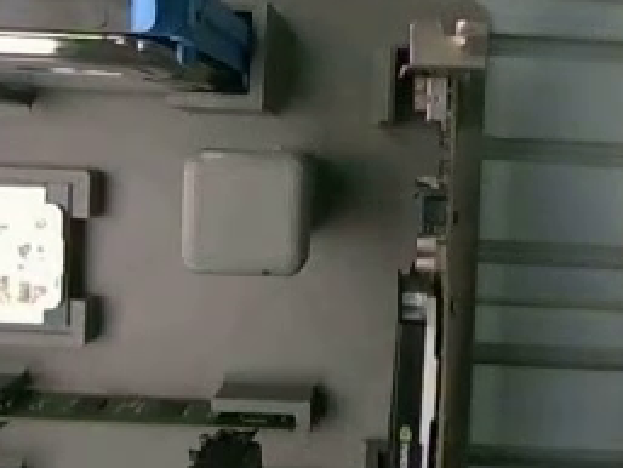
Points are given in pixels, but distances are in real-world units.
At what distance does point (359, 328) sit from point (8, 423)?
0.425 ft

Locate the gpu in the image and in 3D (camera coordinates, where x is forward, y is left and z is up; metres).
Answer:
[413, 389], at (0.290, -0.031, -0.047)

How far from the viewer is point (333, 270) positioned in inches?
14.41

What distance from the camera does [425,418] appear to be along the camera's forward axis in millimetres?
291

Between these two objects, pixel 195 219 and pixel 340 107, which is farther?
pixel 340 107

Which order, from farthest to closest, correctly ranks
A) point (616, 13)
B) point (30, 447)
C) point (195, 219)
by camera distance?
point (30, 447)
point (616, 13)
point (195, 219)

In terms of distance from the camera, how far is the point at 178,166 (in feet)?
1.204

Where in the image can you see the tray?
(153, 134)

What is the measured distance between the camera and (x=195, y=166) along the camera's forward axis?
225mm

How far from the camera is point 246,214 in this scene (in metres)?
0.224

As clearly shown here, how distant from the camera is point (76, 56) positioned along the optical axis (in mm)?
224

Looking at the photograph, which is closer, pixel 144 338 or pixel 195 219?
pixel 195 219

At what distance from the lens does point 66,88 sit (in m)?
0.366

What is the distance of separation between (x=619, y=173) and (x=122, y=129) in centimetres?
19.0

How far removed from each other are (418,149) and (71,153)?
0.131 meters

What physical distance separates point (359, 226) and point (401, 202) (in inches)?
0.71

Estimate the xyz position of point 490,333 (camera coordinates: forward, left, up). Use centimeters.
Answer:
(36.9, -7.0, -3.8)

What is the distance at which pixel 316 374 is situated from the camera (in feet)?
1.214

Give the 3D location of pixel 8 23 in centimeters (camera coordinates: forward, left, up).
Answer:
(21.7, 6.7, 4.7)
